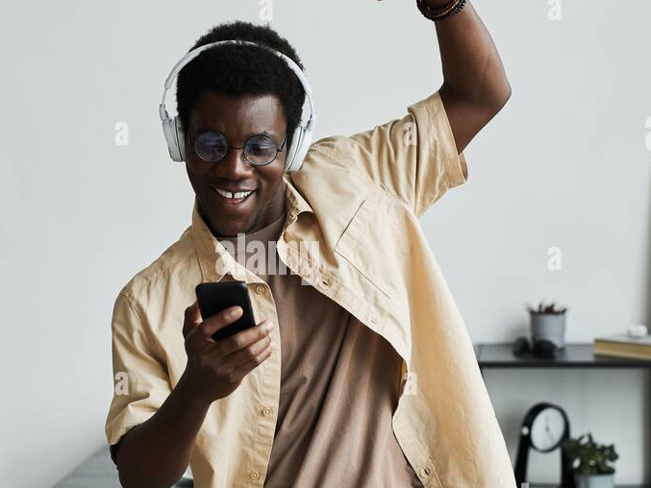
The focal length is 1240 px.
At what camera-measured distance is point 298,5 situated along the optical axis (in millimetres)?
3407

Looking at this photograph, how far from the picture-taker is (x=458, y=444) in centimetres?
140

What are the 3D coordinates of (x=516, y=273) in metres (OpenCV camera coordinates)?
(0.52, 0.08, 3.42)

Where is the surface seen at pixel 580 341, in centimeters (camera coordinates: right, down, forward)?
(70, 27, 344)

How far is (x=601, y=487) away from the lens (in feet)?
10.7

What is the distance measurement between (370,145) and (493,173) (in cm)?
194

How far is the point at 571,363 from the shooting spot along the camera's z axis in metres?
3.15

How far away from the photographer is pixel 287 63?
1332mm

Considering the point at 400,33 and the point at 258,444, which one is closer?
the point at 258,444

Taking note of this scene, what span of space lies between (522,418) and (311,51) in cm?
116

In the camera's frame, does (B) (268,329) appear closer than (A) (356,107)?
Yes

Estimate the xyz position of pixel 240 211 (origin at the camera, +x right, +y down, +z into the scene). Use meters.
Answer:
(-0.09, -0.03, 1.26)

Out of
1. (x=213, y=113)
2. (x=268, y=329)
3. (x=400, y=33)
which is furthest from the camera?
(x=400, y=33)

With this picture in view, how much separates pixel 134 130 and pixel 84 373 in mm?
704

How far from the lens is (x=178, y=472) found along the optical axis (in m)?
1.25

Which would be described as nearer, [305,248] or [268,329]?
[268,329]

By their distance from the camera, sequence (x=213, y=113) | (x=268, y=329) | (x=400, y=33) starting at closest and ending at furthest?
(x=268, y=329) < (x=213, y=113) < (x=400, y=33)

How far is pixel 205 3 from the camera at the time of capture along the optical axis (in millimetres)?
3409

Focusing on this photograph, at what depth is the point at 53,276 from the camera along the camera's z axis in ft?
11.5

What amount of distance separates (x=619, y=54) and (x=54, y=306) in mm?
1702

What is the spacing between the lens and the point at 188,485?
2.79 meters

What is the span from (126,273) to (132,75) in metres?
0.55

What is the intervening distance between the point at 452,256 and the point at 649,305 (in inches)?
21.6
